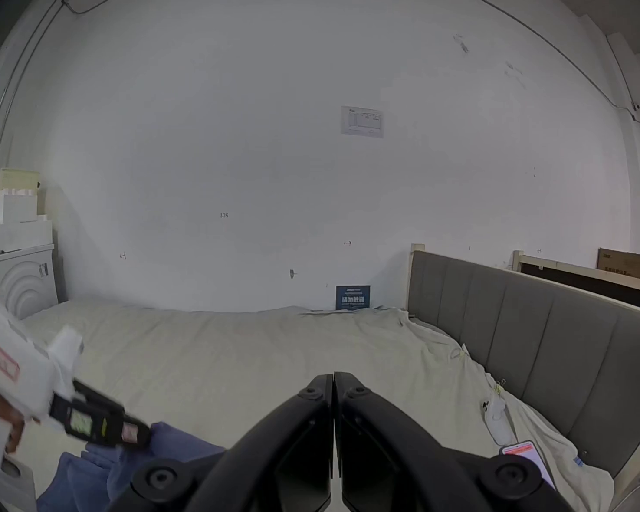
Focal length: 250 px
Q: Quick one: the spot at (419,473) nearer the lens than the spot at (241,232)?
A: yes
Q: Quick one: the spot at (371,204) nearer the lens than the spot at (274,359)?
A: no
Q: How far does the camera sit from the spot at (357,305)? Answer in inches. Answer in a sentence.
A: It's 48.9 inches away.
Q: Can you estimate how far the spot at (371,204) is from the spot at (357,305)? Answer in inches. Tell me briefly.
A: About 20.5 inches.
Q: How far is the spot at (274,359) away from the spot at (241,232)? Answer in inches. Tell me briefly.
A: Around 26.5 inches.
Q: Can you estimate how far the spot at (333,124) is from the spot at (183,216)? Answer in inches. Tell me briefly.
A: 34.2 inches
